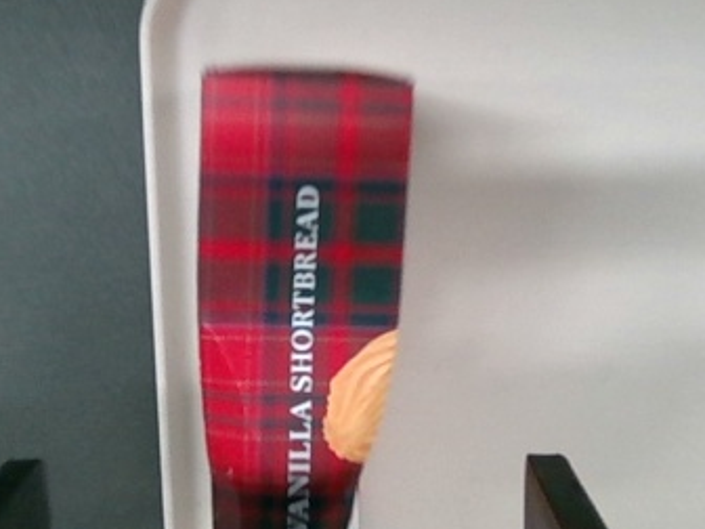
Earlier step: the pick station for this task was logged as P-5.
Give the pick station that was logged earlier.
Pick station P-5
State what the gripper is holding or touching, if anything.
The gripper doesn't appear to be holding anything.
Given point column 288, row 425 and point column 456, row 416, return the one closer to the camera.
point column 288, row 425
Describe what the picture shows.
A red tartan package of vanilla shortbread lies in a white tray on a dark surface, with the dark tips of a gripper at the bottom edge.
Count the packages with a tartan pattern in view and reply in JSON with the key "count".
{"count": 1}
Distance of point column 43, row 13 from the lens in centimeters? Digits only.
23.4
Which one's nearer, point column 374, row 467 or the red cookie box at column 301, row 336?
red cookie box at column 301, row 336
